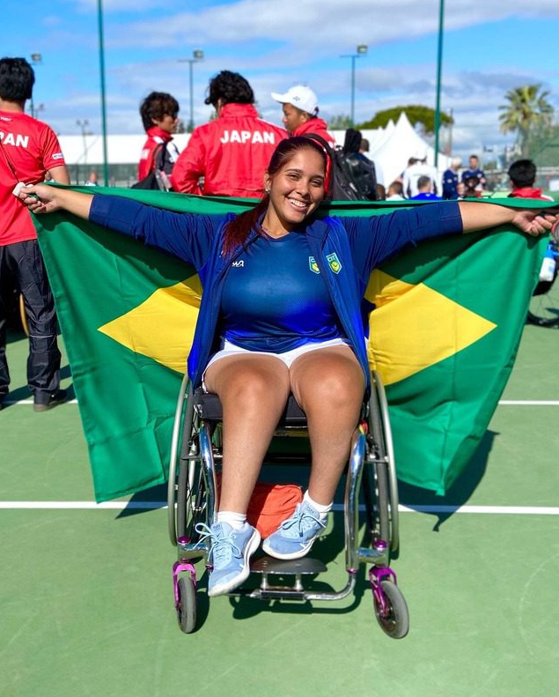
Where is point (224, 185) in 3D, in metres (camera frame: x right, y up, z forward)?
(-0.34, 0.99, 4.64)

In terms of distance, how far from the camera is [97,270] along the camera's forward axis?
10.6ft

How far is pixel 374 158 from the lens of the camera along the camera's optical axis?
2292 cm

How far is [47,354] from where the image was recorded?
189 inches

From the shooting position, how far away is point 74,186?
3089 millimetres

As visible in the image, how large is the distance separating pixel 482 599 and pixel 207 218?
5.80 feet

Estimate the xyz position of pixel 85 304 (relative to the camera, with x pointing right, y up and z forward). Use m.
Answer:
(-0.82, 0.19, 3.23)

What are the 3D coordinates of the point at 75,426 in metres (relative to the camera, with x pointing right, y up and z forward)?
(-1.22, -0.47, 4.55)

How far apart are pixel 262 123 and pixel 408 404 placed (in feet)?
7.13

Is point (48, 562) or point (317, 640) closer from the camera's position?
point (317, 640)

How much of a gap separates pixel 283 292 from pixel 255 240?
24 cm

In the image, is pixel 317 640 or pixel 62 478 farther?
pixel 62 478

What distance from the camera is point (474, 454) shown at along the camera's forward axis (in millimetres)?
4056

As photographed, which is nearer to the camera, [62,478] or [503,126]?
[62,478]

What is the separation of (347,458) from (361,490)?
53.4 inches

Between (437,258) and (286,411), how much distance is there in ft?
3.44

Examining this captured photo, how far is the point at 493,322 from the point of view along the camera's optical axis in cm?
318

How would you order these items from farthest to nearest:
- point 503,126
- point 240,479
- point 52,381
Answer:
point 503,126
point 52,381
point 240,479

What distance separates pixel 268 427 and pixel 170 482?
44 centimetres

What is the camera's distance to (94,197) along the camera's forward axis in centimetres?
304

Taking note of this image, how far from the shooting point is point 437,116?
15.5 meters

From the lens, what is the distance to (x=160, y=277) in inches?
129

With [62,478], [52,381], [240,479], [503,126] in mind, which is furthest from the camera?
[503,126]
